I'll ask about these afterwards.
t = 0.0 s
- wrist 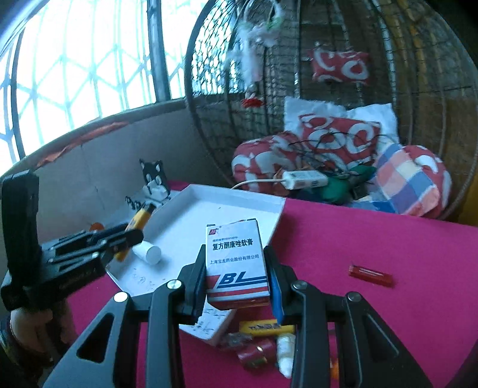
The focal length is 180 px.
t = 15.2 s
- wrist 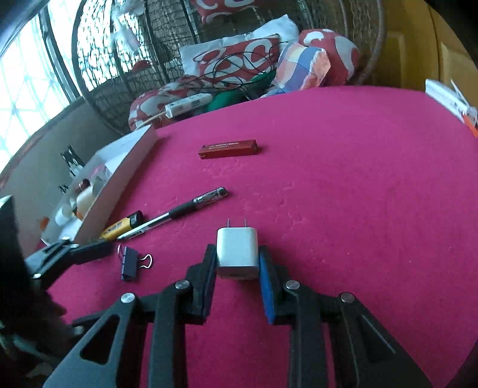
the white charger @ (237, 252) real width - 26 mm
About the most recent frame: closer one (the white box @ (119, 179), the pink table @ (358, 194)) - the pink table
